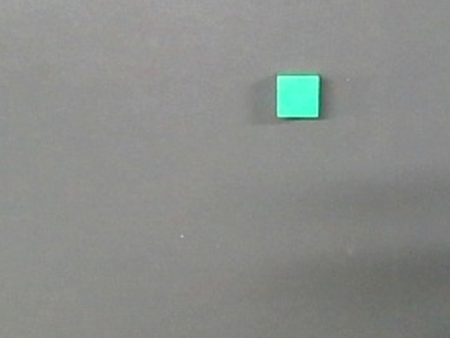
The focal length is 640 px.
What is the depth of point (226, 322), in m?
0.618
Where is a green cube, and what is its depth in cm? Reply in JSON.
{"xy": [295, 88], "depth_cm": 54.9}
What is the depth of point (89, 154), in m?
0.587
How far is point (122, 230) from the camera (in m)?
0.601
